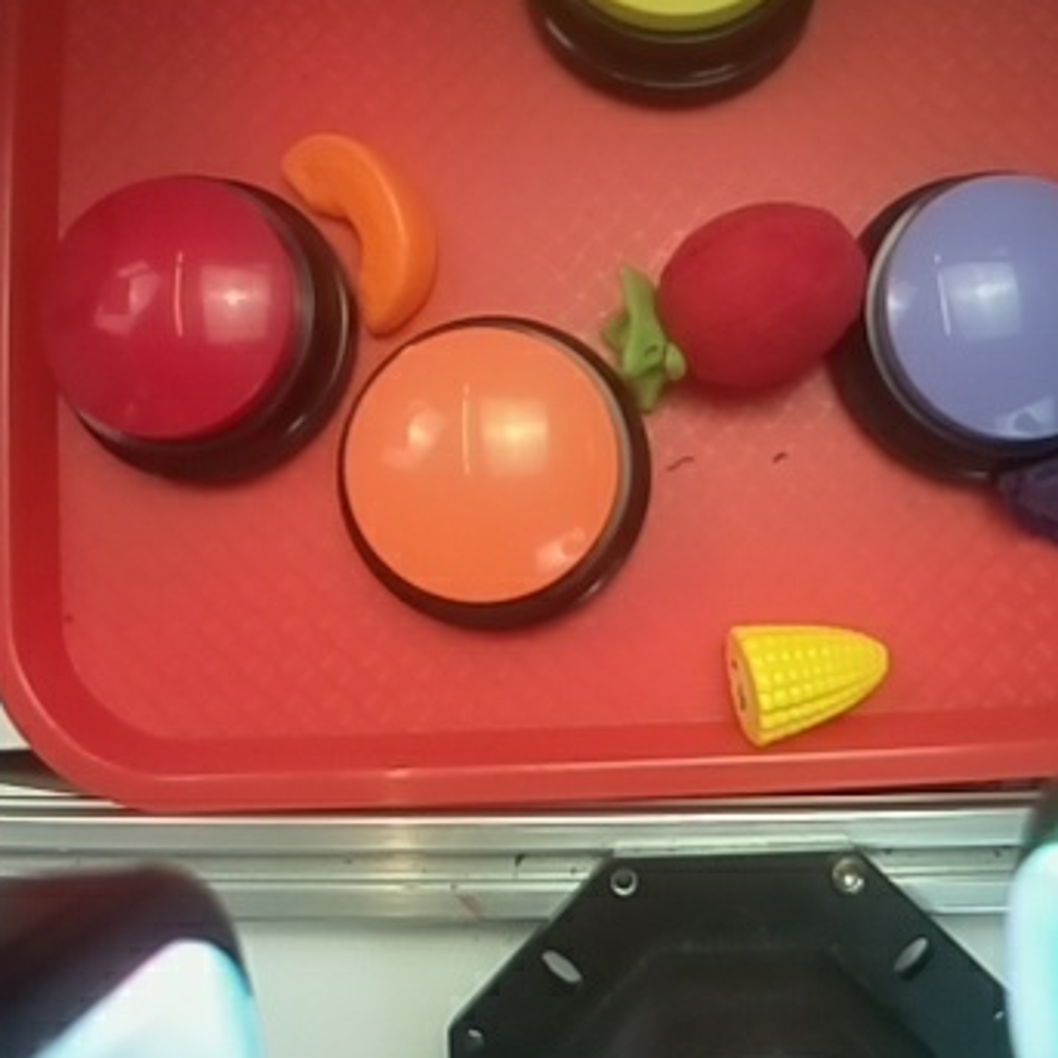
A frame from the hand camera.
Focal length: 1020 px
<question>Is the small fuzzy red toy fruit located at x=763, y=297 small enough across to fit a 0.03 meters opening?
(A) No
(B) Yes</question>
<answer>A</answer>
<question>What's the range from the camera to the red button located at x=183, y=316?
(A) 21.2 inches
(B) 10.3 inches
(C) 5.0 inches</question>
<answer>B</answer>
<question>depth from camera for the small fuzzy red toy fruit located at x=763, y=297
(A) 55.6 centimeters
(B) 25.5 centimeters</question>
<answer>B</answer>
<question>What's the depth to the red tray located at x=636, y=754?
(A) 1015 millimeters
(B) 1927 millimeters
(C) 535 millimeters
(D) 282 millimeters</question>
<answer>D</answer>
